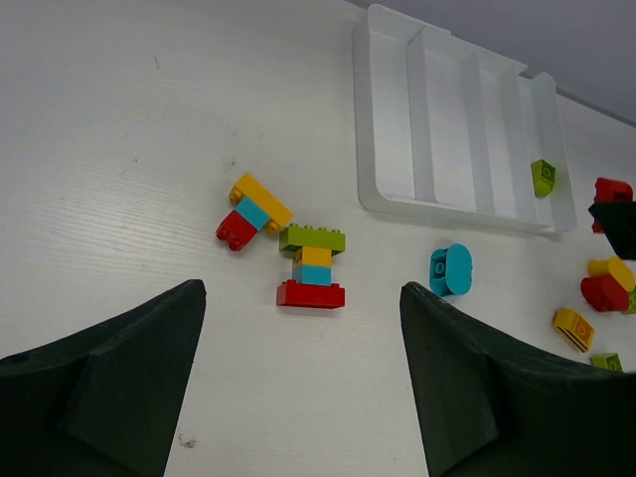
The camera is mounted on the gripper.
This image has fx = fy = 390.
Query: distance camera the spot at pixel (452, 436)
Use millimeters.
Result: 91
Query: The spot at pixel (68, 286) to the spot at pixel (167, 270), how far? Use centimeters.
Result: 8.1
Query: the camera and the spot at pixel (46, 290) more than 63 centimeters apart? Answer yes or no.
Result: No
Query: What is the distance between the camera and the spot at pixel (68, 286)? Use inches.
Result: 12.9
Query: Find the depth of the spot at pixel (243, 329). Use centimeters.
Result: 37.7
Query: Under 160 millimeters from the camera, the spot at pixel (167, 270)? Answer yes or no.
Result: No
